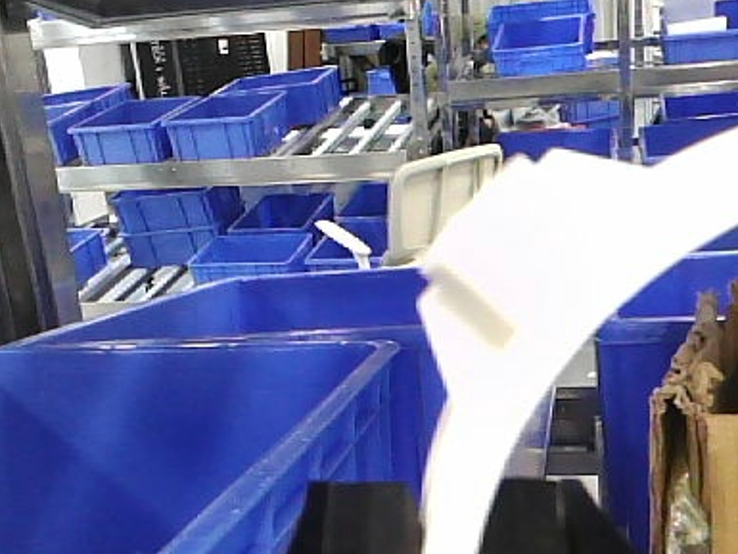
| closer to viewer the surface at (574, 158) vs the surface at (416, 353) | The surface at (574, 158). |
| the surface at (614, 184) to the surface at (531, 267) straight line | 13 mm. |
| extra depth of the surface at (102, 472) over the surface at (531, 267) | 545 mm. |
| the surface at (106, 324) camera depth | 867 mm. |
| depth reading for the surface at (416, 332) | 646 mm. |
